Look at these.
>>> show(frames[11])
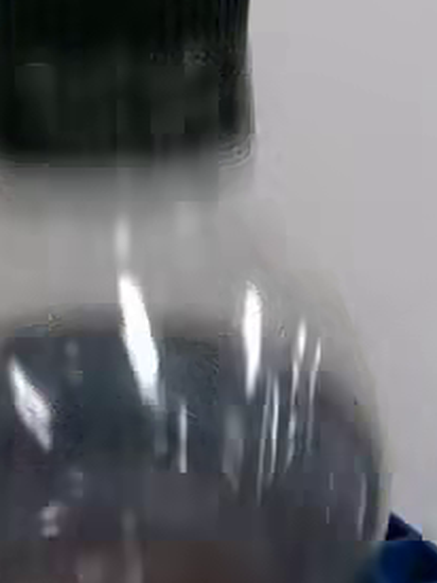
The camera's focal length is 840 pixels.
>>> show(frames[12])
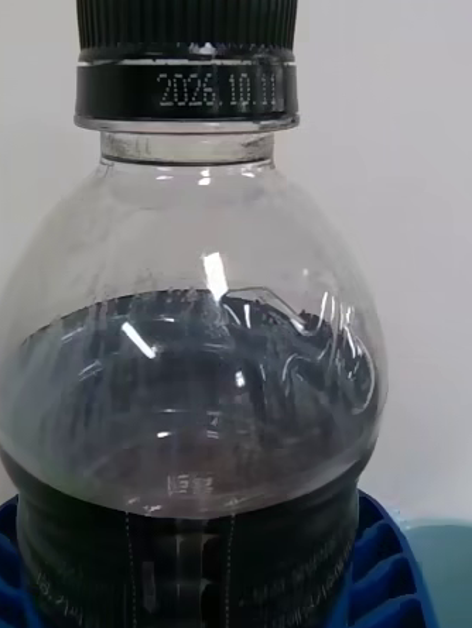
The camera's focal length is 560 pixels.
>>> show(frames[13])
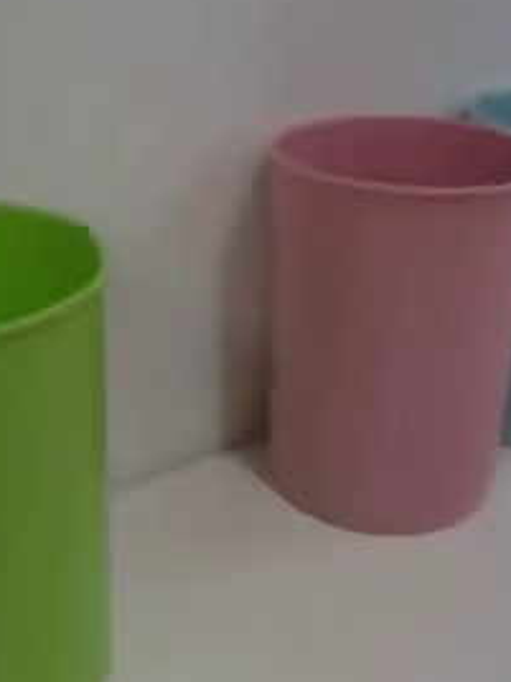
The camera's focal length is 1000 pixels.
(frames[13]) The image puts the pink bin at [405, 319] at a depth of 55.5 cm.
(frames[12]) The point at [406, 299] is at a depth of 25.7 cm.
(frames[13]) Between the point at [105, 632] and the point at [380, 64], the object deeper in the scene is the point at [380, 64].
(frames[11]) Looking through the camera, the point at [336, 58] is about 23.8 cm away.
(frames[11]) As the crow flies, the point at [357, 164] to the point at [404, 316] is 5.4 cm.
